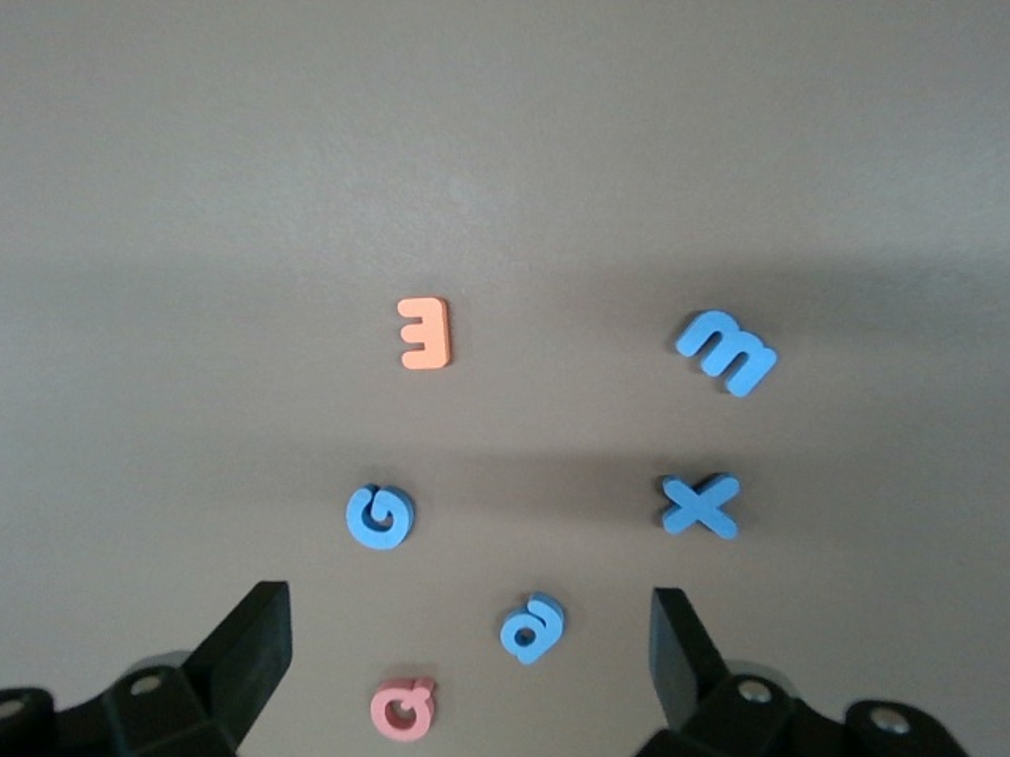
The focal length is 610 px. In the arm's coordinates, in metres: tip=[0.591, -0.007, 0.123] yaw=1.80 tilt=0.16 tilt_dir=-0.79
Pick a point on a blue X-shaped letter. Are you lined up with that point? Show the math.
Blue X-shaped letter: at (699, 505)
Spot straight below the gripper: (525, 471)
Error right in the picture ≈ 0.078 m
Error up in the picture ≈ -0.012 m
Picture right, in the arm's axes = (cos(yaw), sin(yaw)) = (cos(1.80), sin(1.80)) = (-0.227, 0.974)
Picture up, in the arm's axes = (-sin(yaw), cos(yaw)) = (-0.974, -0.227)
Move = error right × picture right + error up × picture up = 0.078 × (-0.227, 0.974) + (-0.012) × (-0.974, -0.227) = (-0.006, 0.079) m
Target = tip + move = (0.591, -0.007) + (-0.006, 0.079) = (0.585, 0.072) m
Length of the move = √((-0.006)² + 0.079²) = 0.079 m
Lined up (within 0.02 m)? 0.079 ≥ 0.02, so no
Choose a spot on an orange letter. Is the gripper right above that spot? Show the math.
Orange letter: at (430, 331)
Spot straight below the gripper: (525, 471)
Error right in the picture ≈ -0.041 m
Error up in the picture ≈ 0.066 m
Picture right, in the arm's axes = (cos(yaw), sin(yaw)) = (cos(1.80), sin(1.80)) = (-0.227, 0.974)
Picture up, in the arm's axes = (-sin(yaw), cos(yaw)) = (-0.974, -0.227)
Move = error right × picture right + error up × picture up = -0.041 × (-0.227, 0.974) + 0.066 × (-0.974, -0.227) = (-0.055, -0.055) m
Target = tip + move = (0.591, -0.007) + (-0.055, -0.055) = (0.536, -0.062) m
Length of the move = √((-0.055)² + (-0.055)²) = 0.078 m
Lined up (within 0.02 m)? 0.078 ≥ 0.02, so no
